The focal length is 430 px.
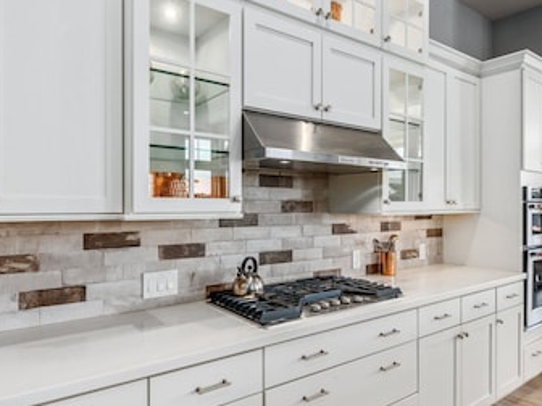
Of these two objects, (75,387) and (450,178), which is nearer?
(75,387)

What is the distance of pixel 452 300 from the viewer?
2.45m

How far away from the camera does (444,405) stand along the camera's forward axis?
240 cm

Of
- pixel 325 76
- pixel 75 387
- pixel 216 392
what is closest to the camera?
pixel 75 387

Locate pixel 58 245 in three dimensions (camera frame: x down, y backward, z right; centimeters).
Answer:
(18, -176, -87)

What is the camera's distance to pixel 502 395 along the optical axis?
2.83 m

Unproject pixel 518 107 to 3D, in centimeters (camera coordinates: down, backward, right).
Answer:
(-70, -314, 181)

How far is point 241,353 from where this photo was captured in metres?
1.55

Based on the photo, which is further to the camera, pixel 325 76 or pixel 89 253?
pixel 325 76

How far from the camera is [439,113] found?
299 cm

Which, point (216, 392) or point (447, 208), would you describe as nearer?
point (216, 392)

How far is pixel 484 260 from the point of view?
131 inches

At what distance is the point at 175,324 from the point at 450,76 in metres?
2.57

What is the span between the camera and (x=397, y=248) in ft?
10.5

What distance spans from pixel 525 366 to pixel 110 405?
295cm

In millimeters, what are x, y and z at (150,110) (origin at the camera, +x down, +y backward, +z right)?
(-356, -1665, -463)

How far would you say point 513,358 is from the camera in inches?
116

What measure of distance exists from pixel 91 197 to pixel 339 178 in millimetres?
1554

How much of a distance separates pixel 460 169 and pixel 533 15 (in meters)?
1.82

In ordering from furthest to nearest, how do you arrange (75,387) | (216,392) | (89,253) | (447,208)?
(447,208) > (89,253) > (216,392) > (75,387)

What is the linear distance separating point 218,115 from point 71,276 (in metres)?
0.92

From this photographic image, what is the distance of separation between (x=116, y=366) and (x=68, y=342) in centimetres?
34

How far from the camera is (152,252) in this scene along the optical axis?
2008 millimetres
